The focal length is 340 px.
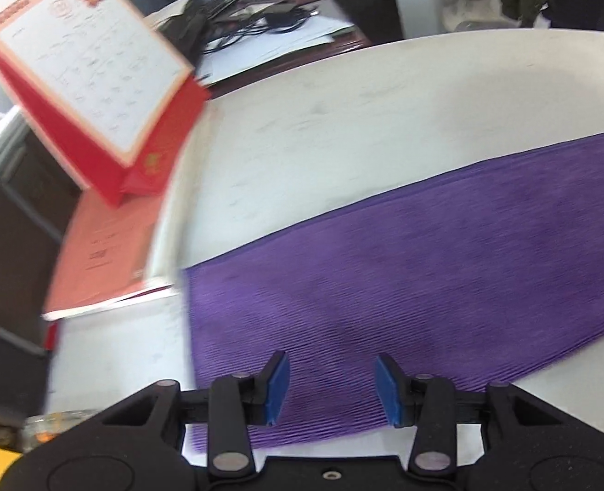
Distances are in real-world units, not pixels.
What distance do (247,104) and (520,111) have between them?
0.31m

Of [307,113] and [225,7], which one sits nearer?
[307,113]

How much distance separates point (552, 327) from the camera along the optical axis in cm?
15.2

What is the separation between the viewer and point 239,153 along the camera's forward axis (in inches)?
13.50

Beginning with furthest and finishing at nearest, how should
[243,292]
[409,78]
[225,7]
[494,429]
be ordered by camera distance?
[225,7] → [409,78] → [243,292] → [494,429]

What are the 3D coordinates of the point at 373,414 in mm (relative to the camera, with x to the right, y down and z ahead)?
(37, 91, 166)

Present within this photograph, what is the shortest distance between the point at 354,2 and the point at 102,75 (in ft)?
4.68

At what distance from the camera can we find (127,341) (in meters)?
0.26

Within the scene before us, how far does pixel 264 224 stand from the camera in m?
0.27

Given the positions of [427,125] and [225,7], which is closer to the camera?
[427,125]

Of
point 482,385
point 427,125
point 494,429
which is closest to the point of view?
point 494,429

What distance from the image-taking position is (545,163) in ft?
0.69

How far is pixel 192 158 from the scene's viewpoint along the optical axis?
33.3 cm

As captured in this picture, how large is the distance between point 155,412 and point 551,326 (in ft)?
0.64

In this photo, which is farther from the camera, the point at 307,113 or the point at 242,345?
the point at 307,113

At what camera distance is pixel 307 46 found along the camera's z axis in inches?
19.29

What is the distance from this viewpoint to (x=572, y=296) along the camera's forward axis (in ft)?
0.51

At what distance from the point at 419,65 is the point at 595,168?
0.734ft

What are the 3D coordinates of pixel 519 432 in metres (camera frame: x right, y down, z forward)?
(0.047, 0.040, 0.055)

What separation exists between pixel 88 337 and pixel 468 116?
417 millimetres

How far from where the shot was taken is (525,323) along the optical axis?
0.16 metres

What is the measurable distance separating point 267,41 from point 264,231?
1.538ft

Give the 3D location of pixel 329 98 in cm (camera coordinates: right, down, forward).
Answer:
(2.7, -16.0, 34.6)
